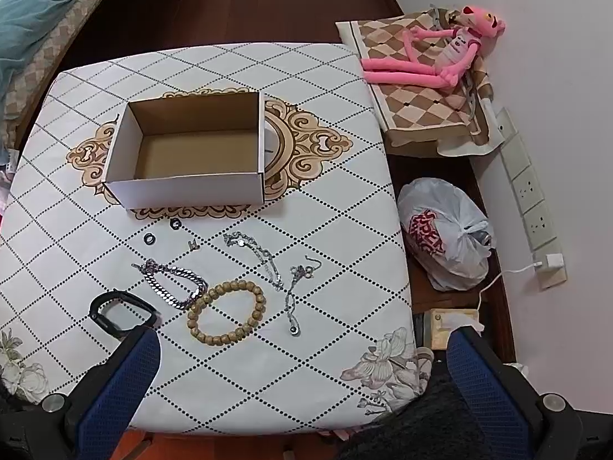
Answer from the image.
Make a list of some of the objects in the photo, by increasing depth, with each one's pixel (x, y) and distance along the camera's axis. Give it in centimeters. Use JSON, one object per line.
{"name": "wooden bead bracelet", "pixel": [212, 294], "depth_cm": 35.3}
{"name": "silver chain bracelet", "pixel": [150, 267], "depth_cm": 36.2}
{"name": "silver chain bracelet", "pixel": [299, 272], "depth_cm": 37.5}
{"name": "silver chain bracelet", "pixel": [239, 239], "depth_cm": 38.7}
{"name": "white cardboard box", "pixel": [197, 150], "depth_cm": 42.7}
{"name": "white charger", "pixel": [553, 261], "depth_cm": 54.0}
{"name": "white power strip", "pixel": [544, 245], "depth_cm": 60.8}
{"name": "pink plush toy", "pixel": [475, 24], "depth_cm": 65.1}
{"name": "white plastic bag", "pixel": [445, 230], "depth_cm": 70.0}

